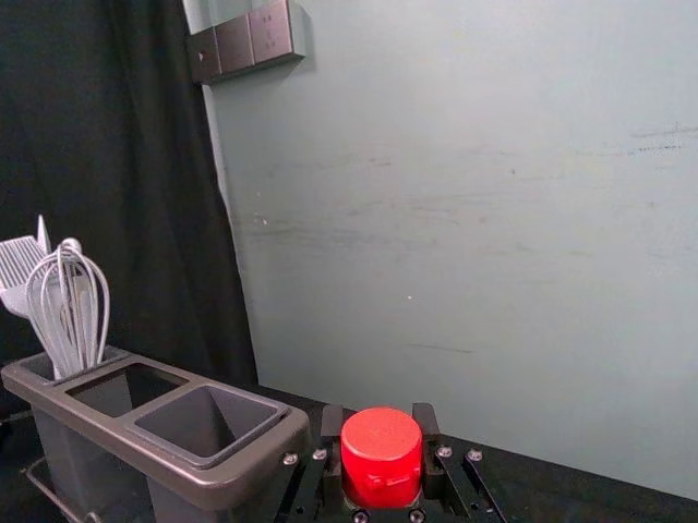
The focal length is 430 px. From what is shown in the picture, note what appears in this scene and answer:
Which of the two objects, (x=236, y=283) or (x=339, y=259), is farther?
(x=236, y=283)

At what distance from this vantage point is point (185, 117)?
2.835ft

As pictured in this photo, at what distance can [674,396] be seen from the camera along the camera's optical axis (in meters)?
0.577

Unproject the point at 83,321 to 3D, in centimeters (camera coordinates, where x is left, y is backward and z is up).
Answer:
(17.3, -27.8, -3.9)

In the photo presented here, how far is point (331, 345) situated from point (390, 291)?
0.638 feet

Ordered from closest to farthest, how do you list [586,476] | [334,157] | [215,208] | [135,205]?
[586,476], [334,157], [135,205], [215,208]

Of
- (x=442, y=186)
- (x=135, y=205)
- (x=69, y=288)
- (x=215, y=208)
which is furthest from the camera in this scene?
(x=215, y=208)

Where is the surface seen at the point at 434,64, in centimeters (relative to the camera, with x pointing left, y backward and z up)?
(-13.0, -64.1, 29.7)

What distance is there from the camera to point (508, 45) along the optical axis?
0.582m

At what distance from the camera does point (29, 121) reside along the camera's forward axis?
2.365 feet

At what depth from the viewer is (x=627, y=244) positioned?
56.5 cm

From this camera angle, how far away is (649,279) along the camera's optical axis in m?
0.561

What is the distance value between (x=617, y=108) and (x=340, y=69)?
1.380 feet

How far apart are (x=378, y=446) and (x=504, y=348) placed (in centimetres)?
61.3

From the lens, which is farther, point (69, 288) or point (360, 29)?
point (360, 29)

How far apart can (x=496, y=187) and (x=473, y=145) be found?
0.072m

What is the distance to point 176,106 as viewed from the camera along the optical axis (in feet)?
2.802

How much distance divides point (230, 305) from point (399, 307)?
0.386 m

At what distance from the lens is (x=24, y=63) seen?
0.706 meters

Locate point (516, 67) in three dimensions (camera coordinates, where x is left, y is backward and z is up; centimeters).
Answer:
(-23.0, -58.4, 26.8)

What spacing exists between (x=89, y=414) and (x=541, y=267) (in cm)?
58.9

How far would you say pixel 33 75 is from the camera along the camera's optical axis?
0.714 m

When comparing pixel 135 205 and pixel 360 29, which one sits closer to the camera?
pixel 360 29
